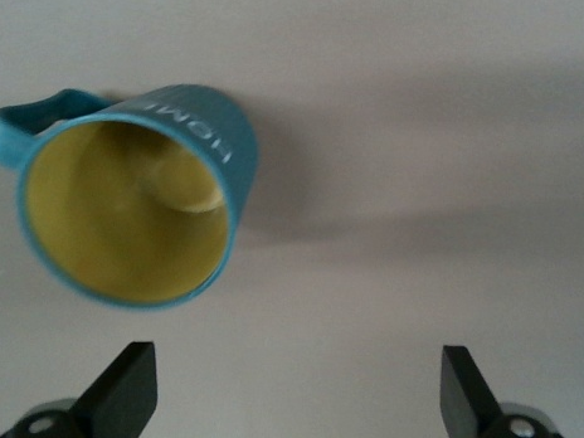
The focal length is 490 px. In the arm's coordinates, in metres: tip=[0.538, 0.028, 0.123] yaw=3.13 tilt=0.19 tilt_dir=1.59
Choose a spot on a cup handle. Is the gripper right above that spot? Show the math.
Cup handle: at (18, 125)
Spot straight below the gripper: (313, 213)
Gap right in the picture ≈ -0.118 m
Gap up in the picture ≈ 0.069 m
Picture right, in the arm's axes = (cos(yaw), sin(yaw)) = (cos(3.13), sin(3.13)) = (-1.000, 0.012)
Picture up, in the arm's axes = (-sin(yaw), cos(yaw)) = (-0.012, -1.000)
Move = gap right · picture right + gap up · picture up = -0.118 · (-1.000, 0.012) + 0.069 · (-0.012, -1.000) = (0.117, -0.070) m
New position = tip + move = (0.538, 0.028) + (0.117, -0.070) = (0.655, -0.042) m
Length of the move = √(0.117² + (-0.070)²) = 0.136 m
Lined up (within 0.02 m)? 0.136 ≥ 0.02, so no
